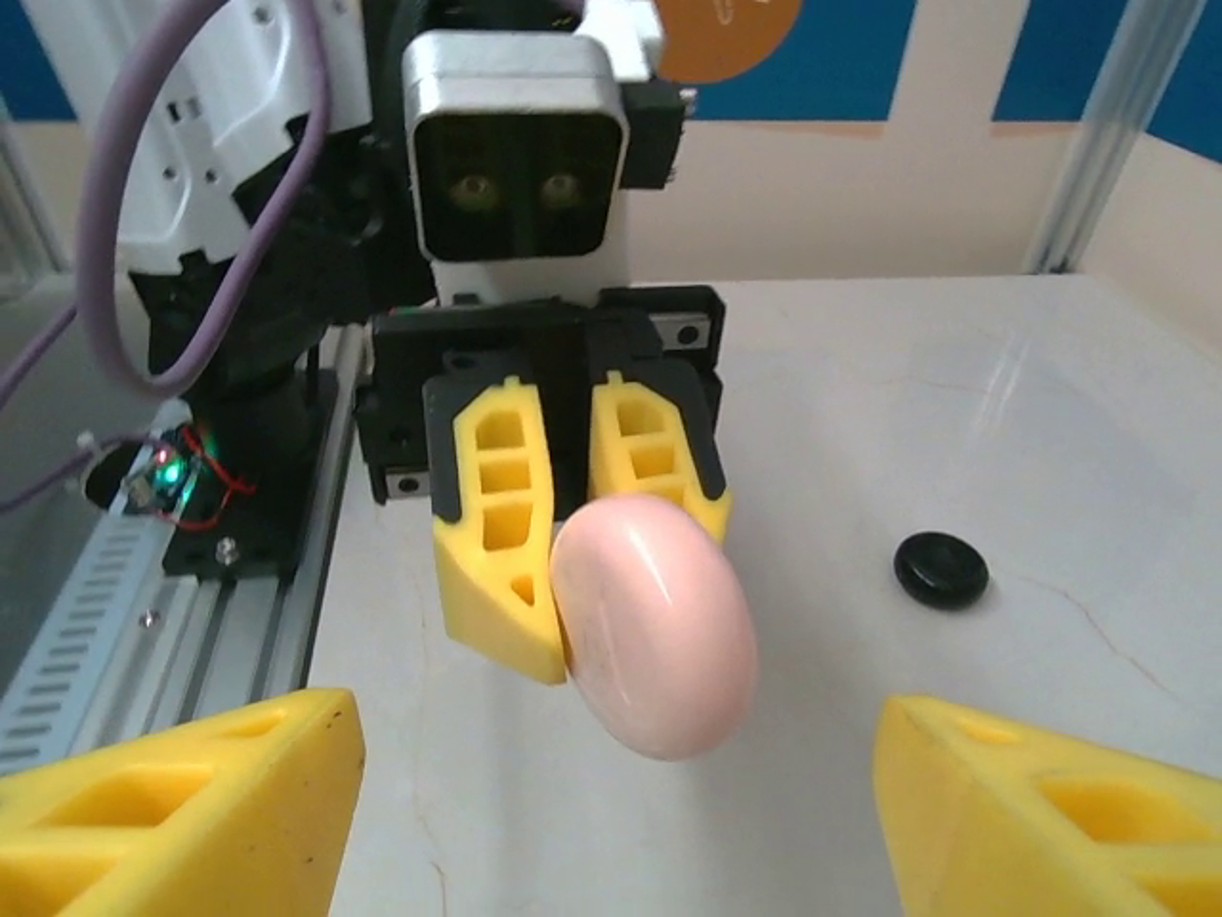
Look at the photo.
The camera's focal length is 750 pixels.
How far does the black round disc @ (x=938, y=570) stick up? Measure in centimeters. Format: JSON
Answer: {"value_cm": 2.0}
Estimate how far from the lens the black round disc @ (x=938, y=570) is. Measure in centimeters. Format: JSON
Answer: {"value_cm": 40.3}
